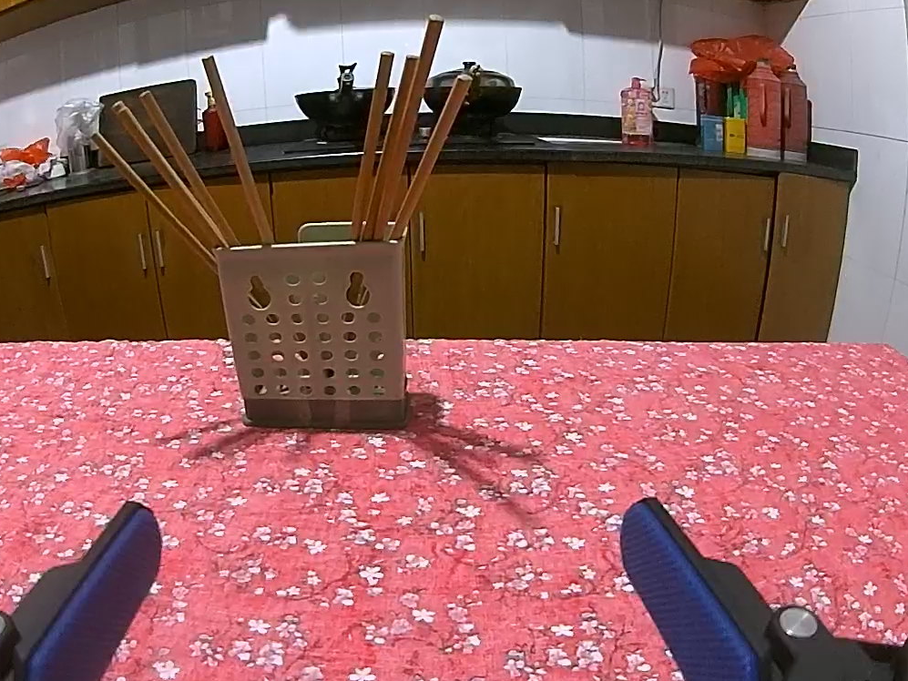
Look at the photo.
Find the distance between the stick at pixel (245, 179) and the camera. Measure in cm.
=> About 33.9 cm
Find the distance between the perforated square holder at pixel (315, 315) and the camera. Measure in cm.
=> About 38.7 cm
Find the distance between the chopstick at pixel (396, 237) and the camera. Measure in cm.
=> About 36.1 cm
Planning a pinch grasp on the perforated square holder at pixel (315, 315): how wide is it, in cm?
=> About 12.8 cm
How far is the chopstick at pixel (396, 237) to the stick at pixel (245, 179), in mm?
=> About 105 mm
